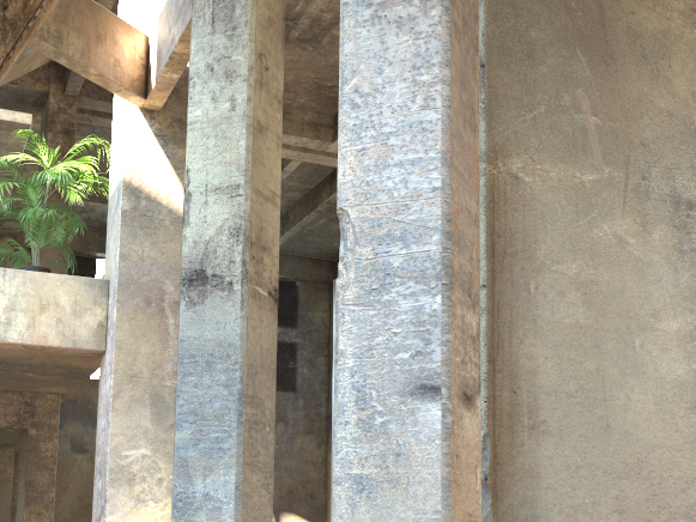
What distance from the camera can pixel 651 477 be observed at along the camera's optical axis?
12.3 feet

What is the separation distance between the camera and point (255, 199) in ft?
15.3

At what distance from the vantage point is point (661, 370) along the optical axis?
3889mm

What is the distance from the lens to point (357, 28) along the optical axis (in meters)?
3.04

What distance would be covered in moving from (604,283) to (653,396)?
46cm

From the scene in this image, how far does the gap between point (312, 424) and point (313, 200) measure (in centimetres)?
736

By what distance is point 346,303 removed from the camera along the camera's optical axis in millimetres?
2832

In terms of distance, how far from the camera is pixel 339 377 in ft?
9.13

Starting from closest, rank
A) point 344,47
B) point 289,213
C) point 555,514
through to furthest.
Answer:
point 344,47 < point 555,514 < point 289,213

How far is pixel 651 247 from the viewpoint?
4010mm

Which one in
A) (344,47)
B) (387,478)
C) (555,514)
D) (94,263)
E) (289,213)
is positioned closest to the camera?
(387,478)

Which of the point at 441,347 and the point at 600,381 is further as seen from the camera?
the point at 600,381

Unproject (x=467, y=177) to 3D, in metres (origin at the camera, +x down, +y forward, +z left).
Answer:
(-0.23, 2.99, -0.34)

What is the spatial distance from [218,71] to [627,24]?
178cm

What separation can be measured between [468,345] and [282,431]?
1006 inches

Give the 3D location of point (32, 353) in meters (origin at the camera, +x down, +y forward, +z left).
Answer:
(1.19, 13.53, 3.97)

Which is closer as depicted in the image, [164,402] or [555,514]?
[555,514]

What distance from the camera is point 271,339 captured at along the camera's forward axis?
4.67 meters

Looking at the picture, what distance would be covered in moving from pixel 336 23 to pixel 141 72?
661 cm

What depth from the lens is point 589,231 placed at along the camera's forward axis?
3912 mm

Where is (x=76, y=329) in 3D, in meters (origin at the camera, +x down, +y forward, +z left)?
(0.68, 10.33, 2.61)

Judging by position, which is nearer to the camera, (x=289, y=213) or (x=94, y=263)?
(x=289, y=213)

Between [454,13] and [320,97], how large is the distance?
16.4 metres
